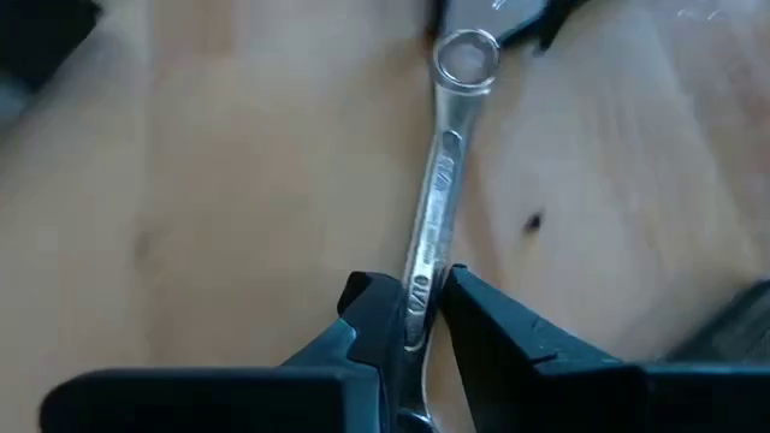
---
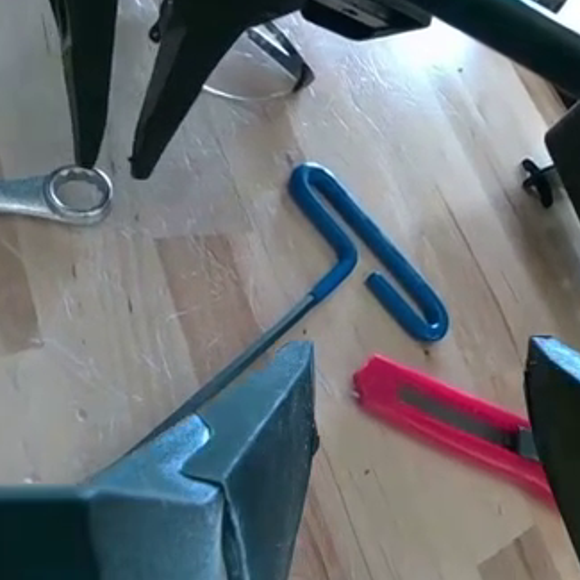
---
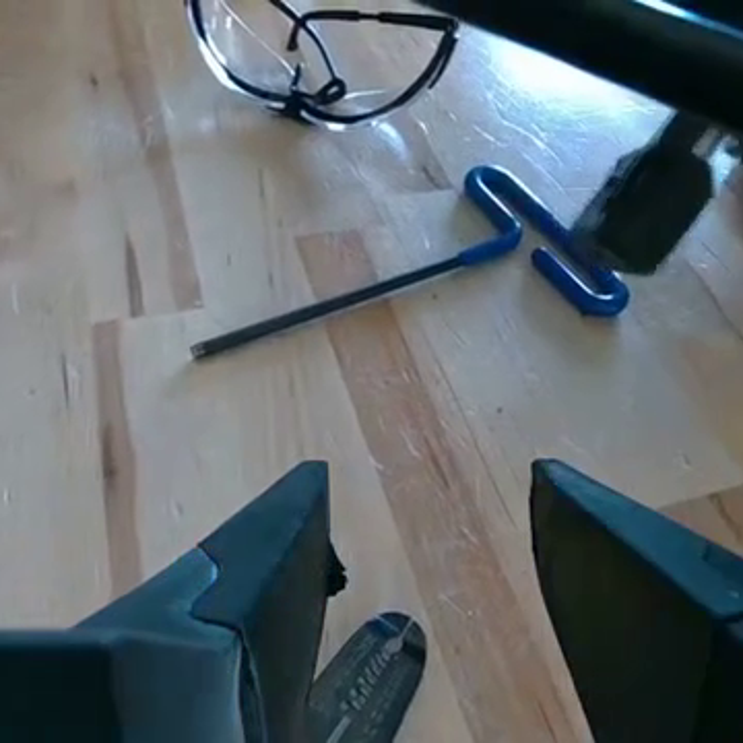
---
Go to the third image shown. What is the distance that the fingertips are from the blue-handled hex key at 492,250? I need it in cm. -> 20.8 cm
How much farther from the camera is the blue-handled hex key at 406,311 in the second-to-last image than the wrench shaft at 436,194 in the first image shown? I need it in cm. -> 16.0 cm
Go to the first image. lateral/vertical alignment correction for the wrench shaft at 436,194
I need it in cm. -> right: 0.2 cm, up: 2.4 cm
